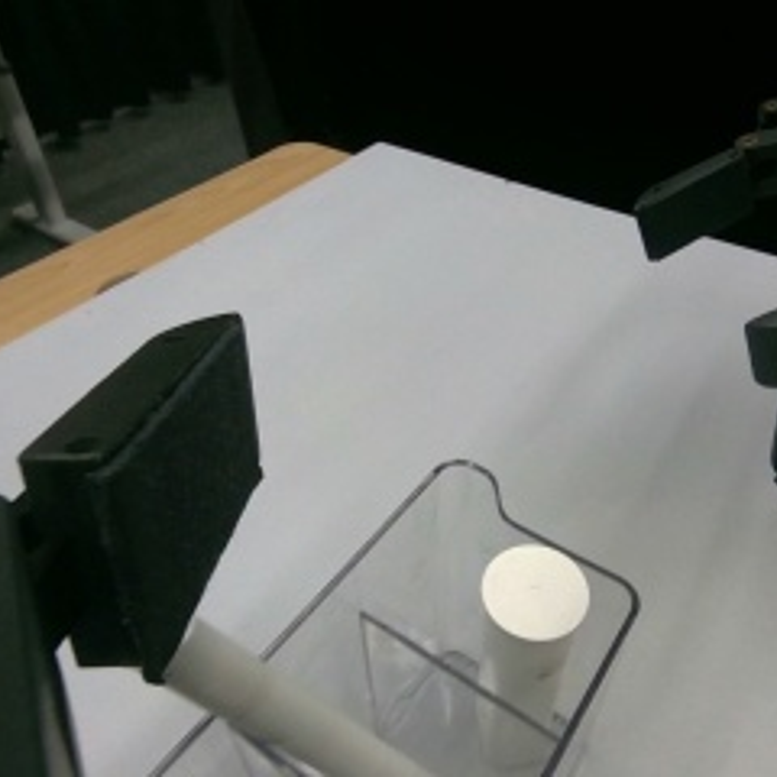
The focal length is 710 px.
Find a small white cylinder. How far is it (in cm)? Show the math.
Location: (535, 590)
Opposite edges: (484, 654), (565, 657)
Apparent size = √((565 − 484)² + (657 − 654)²) = 81 px
Actual size ≈ 2.1 cm
Distance from the camera = focal length × actual size / apparent size = 710 × 2.1 / 81 = 18.4 cm
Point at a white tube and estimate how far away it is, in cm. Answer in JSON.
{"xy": [221, 675], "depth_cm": 12.8}
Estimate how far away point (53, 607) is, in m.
0.072
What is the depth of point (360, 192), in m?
0.525
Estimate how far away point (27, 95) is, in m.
1.971
